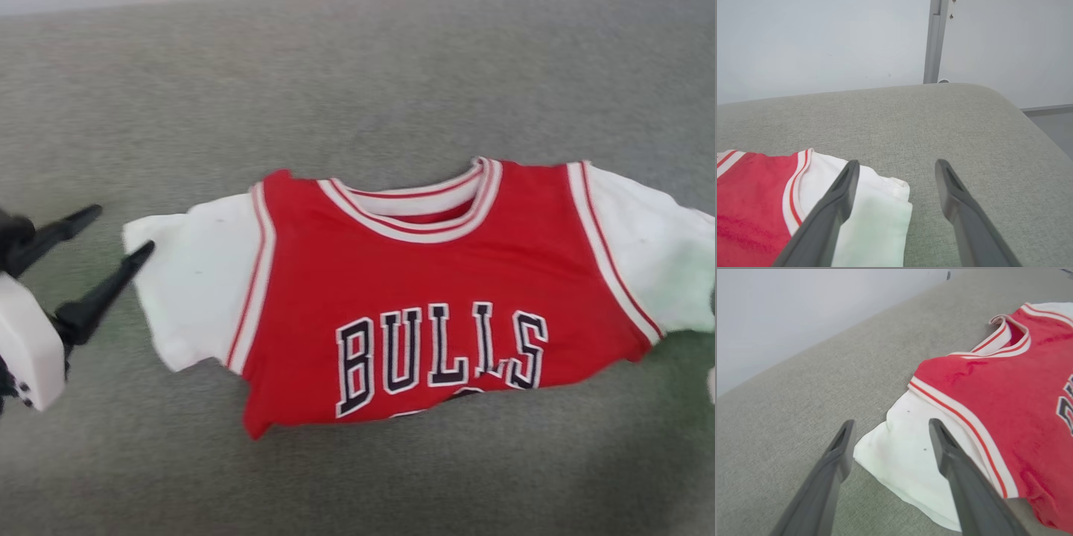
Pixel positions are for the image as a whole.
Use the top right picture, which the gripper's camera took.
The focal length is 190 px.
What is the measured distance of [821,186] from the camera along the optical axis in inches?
7.30

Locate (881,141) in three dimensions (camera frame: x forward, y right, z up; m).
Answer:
(0.256, -0.018, -0.011)

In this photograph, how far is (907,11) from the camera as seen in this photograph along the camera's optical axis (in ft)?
1.461

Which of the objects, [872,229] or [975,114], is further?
[975,114]

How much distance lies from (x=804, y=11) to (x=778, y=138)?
1.015ft

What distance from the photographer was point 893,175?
215 mm

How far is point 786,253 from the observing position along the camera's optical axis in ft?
0.181

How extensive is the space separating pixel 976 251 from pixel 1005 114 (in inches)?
12.49

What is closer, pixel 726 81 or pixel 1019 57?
pixel 726 81

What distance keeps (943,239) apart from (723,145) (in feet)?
0.984

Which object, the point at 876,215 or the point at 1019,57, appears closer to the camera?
the point at 876,215

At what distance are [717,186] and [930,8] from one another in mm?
529

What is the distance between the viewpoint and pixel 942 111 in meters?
0.320

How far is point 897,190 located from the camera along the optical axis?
0.625ft

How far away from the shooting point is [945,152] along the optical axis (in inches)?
9.70

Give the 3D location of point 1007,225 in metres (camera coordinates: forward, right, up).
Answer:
(0.181, 0.110, -0.090)

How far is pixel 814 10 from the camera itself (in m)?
0.401
